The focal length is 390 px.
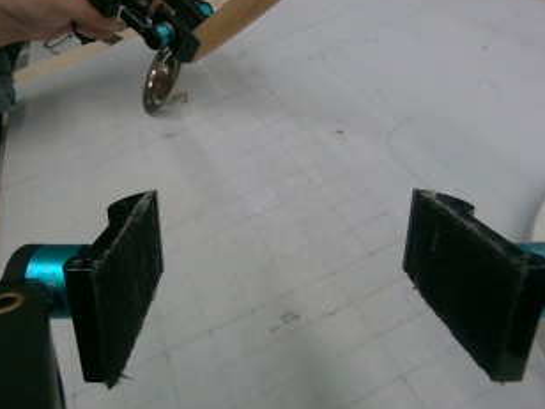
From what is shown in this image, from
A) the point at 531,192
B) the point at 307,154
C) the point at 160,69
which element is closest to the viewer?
the point at 531,192

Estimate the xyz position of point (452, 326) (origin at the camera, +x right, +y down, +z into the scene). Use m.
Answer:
(0.041, 0.028, 0.092)

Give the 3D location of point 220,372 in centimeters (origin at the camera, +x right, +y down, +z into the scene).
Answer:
(-2.5, 7.9, 18.0)

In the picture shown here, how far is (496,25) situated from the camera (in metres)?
0.349

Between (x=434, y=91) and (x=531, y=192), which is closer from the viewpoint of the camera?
(x=531, y=192)

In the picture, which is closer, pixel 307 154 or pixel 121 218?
pixel 121 218

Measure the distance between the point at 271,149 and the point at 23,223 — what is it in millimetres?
189

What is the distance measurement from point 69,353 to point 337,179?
185mm

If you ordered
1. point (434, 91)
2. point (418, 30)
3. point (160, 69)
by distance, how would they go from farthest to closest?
point (418, 30)
point (160, 69)
point (434, 91)

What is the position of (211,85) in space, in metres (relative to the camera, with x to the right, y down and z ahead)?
(-0.057, -0.111, 0.356)

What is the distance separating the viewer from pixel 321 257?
0.703 feet

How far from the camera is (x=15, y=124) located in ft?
1.202

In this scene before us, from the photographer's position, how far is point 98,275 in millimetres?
68

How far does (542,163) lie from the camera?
0.237m

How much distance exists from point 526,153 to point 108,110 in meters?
0.335

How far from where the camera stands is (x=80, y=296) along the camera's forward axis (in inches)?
2.63

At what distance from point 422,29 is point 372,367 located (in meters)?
0.318

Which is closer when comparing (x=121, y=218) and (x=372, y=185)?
(x=121, y=218)

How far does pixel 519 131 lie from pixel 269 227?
0.172m

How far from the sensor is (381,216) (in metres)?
0.227

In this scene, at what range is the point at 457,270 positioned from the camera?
89mm

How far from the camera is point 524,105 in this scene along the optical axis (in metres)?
0.273

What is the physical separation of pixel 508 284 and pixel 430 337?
0.118 m
